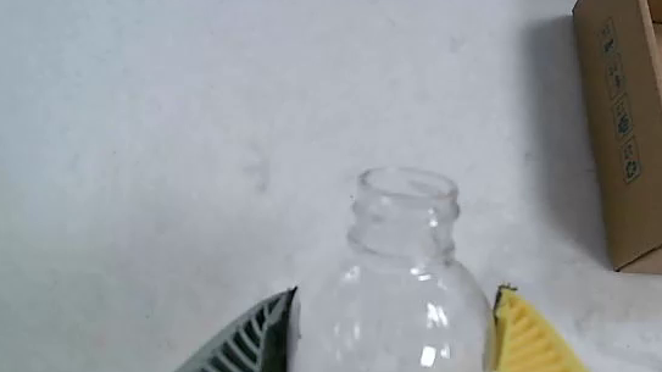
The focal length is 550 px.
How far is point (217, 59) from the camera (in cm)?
27.4
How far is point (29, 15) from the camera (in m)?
0.273
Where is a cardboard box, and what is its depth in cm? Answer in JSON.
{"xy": [661, 14], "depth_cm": 31.2}
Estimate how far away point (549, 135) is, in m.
0.275
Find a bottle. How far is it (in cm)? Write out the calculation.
Position in the image: (393, 337)
Edge pixels: (289, 338), (492, 348)
Apparent size = sqrt((492 - 289)^2 + (348 - 338)^2) = 203 px
Actual size: about 4.7 cm
Distance from the camera = focal length * actual size / apparent size = 550 * 4.7 / 203 = 12.7 cm
